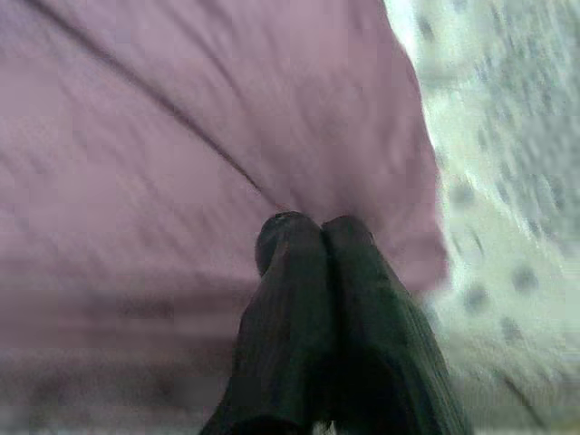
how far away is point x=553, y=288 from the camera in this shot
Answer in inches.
4.1 in
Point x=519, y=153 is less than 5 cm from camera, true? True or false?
false
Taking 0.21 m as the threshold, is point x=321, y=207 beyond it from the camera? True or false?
false
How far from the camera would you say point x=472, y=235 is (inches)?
4.1 in
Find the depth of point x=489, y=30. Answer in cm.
12.9 cm
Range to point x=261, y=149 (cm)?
9.9 cm
